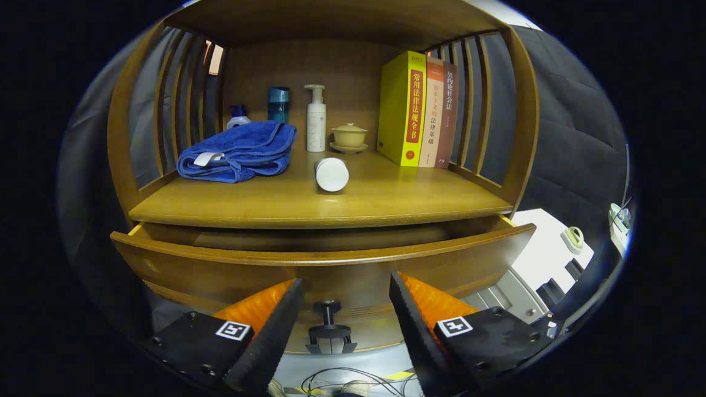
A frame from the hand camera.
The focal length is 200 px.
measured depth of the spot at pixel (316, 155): 42.1 cm
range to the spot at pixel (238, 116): 38.0 cm
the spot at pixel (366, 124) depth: 49.1 cm
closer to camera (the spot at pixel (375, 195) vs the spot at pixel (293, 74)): the spot at pixel (375, 195)
